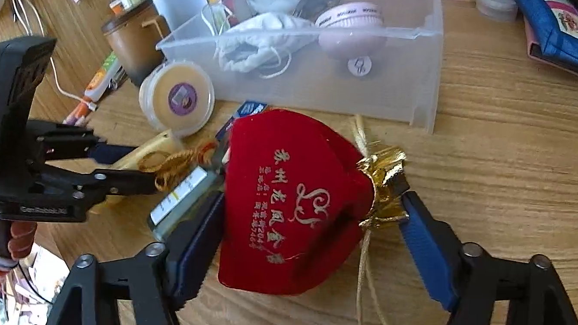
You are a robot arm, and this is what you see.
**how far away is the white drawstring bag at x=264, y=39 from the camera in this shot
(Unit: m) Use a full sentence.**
The distance from the camera to the white drawstring bag at x=264, y=39 is 0.174 m.

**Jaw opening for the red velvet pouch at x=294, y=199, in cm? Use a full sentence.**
The red velvet pouch at x=294, y=199 is approximately 5.8 cm in width.

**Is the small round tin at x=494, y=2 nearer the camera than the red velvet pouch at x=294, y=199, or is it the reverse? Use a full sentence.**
Comparing the small round tin at x=494, y=2 with the red velvet pouch at x=294, y=199, the nearer to the camera is the red velvet pouch.

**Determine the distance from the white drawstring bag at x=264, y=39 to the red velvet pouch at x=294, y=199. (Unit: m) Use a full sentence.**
The 3D distance between the white drawstring bag at x=264, y=39 and the red velvet pouch at x=294, y=199 comes to 0.119 m.

